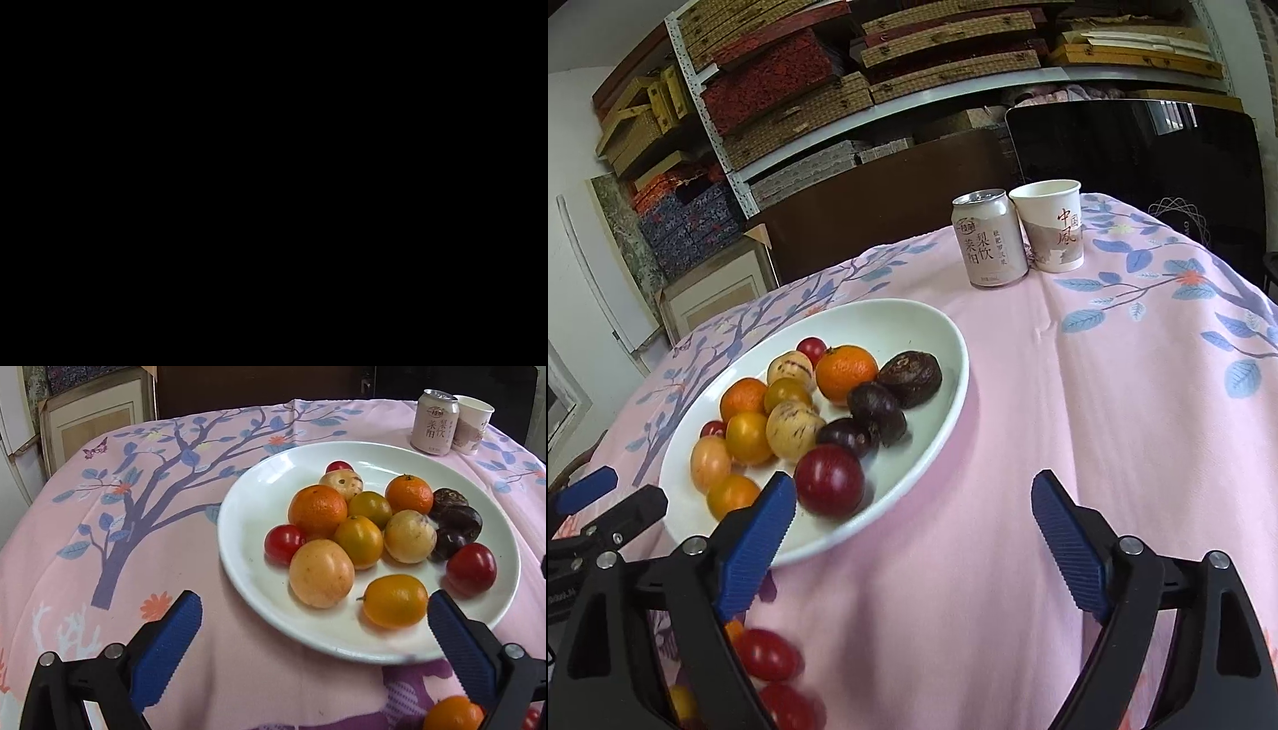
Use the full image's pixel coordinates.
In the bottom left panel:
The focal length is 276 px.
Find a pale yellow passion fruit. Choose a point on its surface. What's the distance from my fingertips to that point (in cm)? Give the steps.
Where the fingertips would meet: pixel (313, 588), depth ≈ 13.1 cm
Pale yellow passion fruit: pixel (321, 573), depth ≈ 16.5 cm
Ahead = object depth - fingertip depth = 16.5 - 13.1 = 3.4 cm
Right of the fingertips ≈ 0.5 cm
Down from the fingertips ≈ 0.0 cm
Distance = √(ahead² + right² + down²) = √(3.4² + 0.5² + 0.0²) = 3.4 cm
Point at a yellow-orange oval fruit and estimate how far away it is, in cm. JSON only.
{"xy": [395, 600], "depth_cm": 15.2}
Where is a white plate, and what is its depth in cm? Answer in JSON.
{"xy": [246, 508], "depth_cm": 23.1}
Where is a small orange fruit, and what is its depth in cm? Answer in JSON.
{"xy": [452, 725], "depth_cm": 9.6}
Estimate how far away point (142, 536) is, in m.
0.23
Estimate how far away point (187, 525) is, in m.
0.24
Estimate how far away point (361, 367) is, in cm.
99.2
